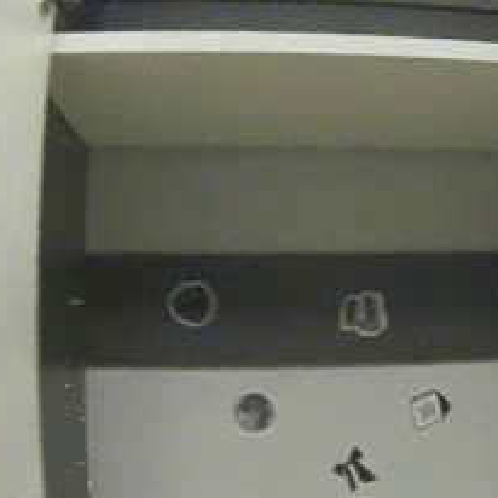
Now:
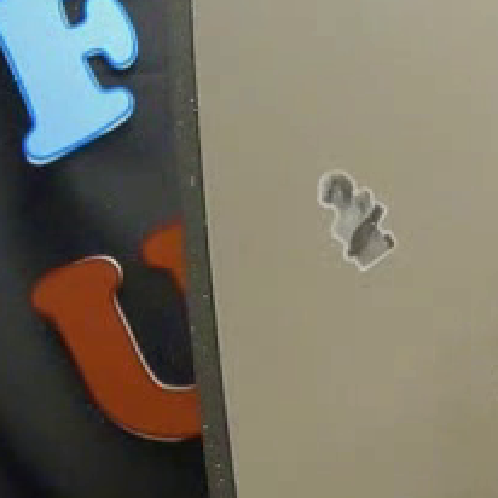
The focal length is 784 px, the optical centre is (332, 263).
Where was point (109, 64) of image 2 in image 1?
hidden
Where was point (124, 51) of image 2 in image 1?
hidden
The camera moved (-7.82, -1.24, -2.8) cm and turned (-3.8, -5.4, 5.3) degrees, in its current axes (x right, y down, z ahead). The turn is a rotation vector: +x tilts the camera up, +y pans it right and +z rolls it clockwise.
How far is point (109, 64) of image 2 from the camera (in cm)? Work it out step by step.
Same point in image 1: hidden, so can't triangulate
Estimated depth ≈ 100.0 cm
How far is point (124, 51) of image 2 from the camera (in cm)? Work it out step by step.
Same point in image 1: hidden, so can't triangulate
Estimated depth ≈ 99.9 cm
